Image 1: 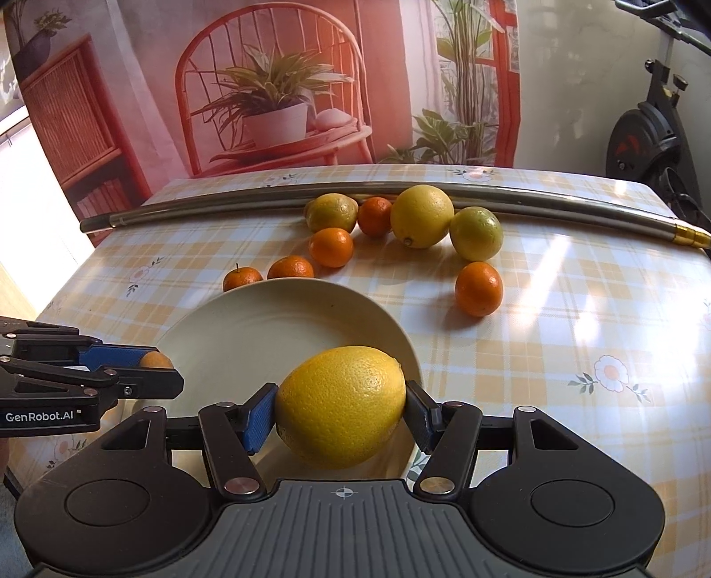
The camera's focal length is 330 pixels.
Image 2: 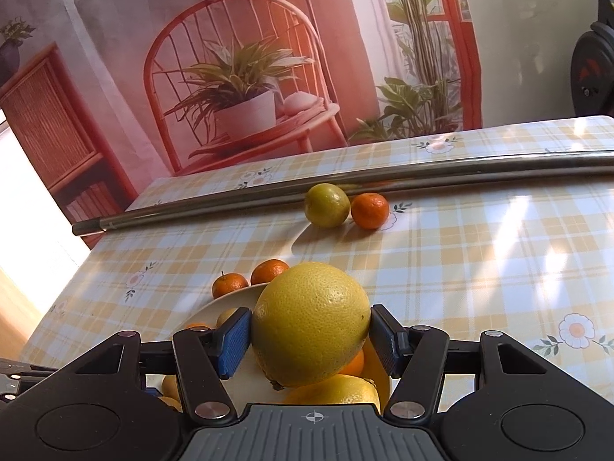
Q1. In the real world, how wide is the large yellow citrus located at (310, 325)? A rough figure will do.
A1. 2 inches

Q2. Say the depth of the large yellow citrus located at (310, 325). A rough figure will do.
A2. 4 inches

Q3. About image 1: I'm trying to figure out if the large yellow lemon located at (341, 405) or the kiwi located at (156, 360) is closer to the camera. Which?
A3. The large yellow lemon

